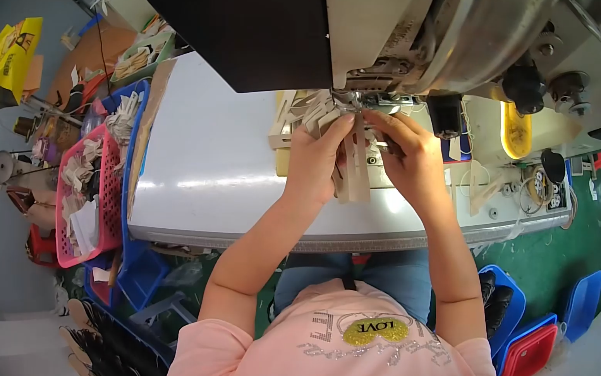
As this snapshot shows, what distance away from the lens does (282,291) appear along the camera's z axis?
550mm

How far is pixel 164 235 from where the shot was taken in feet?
1.57

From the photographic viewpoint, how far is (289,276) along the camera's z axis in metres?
0.56

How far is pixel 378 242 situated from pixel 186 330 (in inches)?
13.60

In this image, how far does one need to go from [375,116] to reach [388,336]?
249 mm

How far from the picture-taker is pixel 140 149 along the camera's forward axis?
516mm

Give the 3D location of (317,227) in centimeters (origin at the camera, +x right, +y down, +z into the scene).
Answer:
(2.9, 6.8, 41.1)

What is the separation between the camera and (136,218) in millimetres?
486

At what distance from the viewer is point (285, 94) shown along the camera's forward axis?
44.9cm

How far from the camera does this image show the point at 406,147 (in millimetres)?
213

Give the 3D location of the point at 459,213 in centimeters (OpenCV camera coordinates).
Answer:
(30.3, 4.9, 37.8)

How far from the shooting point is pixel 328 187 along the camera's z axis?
25.9 cm

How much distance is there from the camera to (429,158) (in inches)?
8.06

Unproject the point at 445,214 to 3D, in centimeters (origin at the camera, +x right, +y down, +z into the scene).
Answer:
(16.3, 3.0, 23.2)
